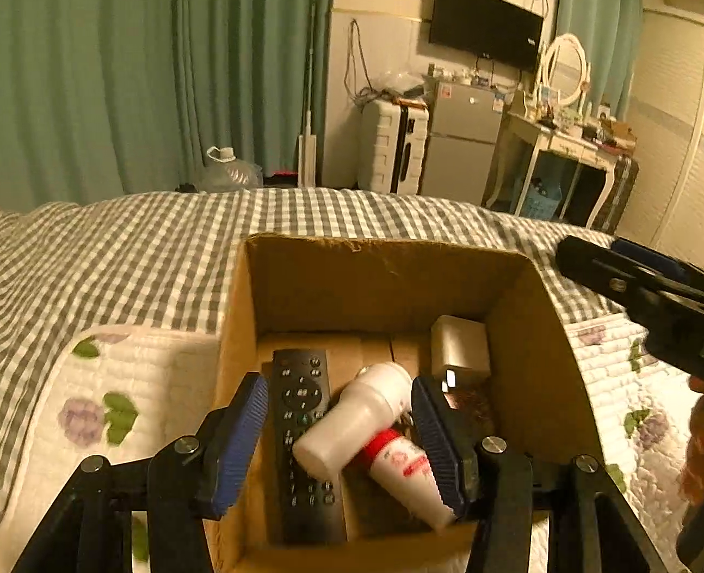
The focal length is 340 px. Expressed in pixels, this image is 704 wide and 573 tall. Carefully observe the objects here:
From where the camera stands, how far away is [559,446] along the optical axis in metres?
0.183

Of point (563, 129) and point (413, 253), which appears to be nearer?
point (413, 253)

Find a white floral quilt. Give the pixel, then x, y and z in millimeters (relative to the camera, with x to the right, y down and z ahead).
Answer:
(122,402), at (-180, 91, 207)

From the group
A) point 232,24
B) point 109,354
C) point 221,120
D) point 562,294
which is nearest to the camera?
point 109,354

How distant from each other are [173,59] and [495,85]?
1.993m

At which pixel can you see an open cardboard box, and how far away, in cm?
[378, 272], 23.9 cm

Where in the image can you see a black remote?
(286, 446)

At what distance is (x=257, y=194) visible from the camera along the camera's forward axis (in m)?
0.444

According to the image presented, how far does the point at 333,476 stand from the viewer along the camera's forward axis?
183 millimetres

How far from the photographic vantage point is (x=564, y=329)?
0.199 metres

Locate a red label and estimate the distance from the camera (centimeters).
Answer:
(410, 469), 18.7 centimeters

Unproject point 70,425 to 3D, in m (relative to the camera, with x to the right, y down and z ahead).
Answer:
(-0.219, 0.107, 0.175)

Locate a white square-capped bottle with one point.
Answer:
(461, 348)

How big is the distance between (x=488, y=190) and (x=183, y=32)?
2217 millimetres

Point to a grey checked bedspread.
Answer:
(106,261)

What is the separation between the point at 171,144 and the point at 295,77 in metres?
0.853

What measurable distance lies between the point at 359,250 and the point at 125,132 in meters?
1.554

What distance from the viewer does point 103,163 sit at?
102.1 centimetres

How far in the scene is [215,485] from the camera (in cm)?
6.2

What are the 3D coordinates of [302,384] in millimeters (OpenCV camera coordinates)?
(-37, 73, 241)

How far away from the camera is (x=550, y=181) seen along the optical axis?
197.5 centimetres

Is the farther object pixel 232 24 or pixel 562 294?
pixel 232 24

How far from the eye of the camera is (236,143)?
6.376ft
